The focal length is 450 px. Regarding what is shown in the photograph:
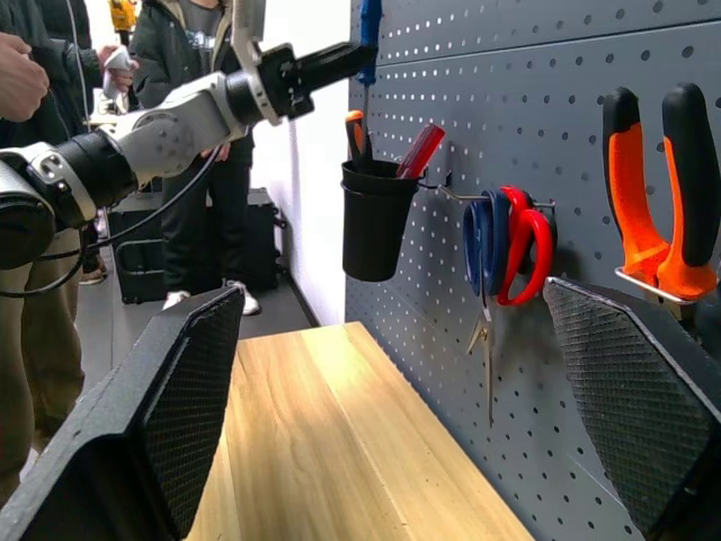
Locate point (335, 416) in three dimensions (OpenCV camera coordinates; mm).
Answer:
(-24, 175, 526)

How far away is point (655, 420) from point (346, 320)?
30.70 inches

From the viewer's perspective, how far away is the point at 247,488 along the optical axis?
0.427m

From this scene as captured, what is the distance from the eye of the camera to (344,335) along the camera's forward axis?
27.77 inches

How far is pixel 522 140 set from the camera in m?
0.343

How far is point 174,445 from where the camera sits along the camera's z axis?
0.217ft

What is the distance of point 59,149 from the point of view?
337 millimetres

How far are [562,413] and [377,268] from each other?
21.6 centimetres

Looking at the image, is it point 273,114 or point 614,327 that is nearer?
point 614,327

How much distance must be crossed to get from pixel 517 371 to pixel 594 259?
14.0 cm

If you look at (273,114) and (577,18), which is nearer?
(577,18)

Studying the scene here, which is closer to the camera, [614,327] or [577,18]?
[614,327]

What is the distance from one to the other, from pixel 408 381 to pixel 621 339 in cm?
57.6

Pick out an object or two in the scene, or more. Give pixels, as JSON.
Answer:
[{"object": "black cup", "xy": [374, 220]}]

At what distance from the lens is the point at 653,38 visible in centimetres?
23.9

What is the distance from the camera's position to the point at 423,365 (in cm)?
57.9

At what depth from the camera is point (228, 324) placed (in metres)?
0.093

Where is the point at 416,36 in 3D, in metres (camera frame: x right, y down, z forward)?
(0.065, -0.248, 0.472)
